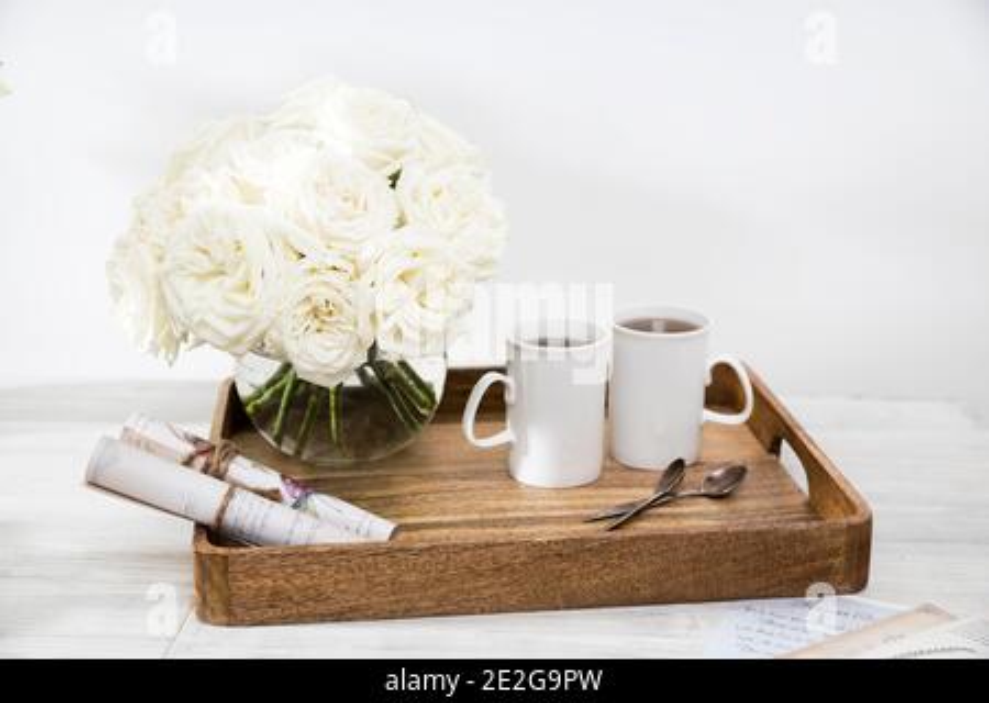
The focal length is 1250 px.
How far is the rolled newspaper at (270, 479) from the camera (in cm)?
108.3
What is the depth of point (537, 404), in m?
1.158
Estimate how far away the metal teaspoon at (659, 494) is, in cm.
114.0
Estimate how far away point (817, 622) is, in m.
0.995
